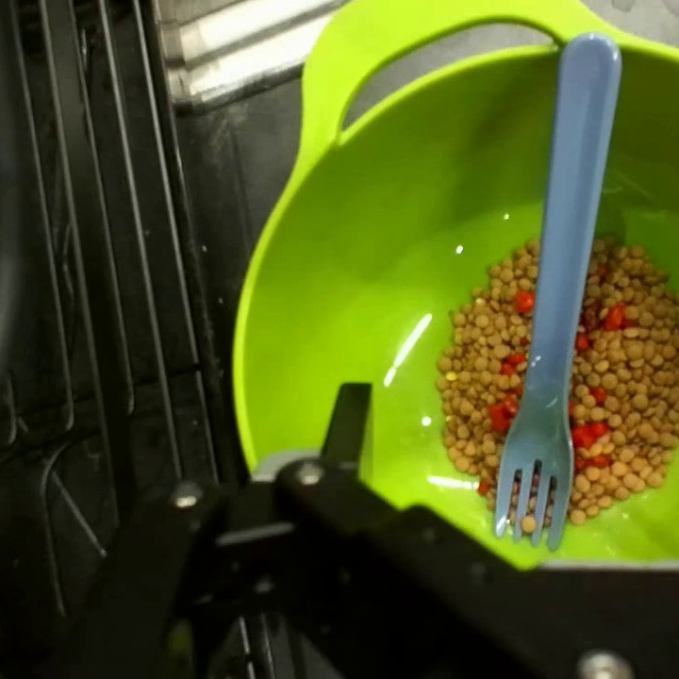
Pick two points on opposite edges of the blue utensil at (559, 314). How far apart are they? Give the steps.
True size: about 15.1 cm
Endpoints: (536, 473), (600, 35)
Apparent size = sqrt((600 - 536)^2 + (473 - 35)^2) = 443 px
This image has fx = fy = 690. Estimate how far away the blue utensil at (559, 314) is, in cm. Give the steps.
Distance = focal length * true size / apparent size = 690 * 15.1 / 443 = 23.5 cm
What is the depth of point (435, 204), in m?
0.262
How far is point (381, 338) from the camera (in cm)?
27.5
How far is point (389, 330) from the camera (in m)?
0.277
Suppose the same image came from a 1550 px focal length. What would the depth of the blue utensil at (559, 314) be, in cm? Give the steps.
Distance = focal length * true size / apparent size = 1550 * 15.1 / 443 = 52.8 cm
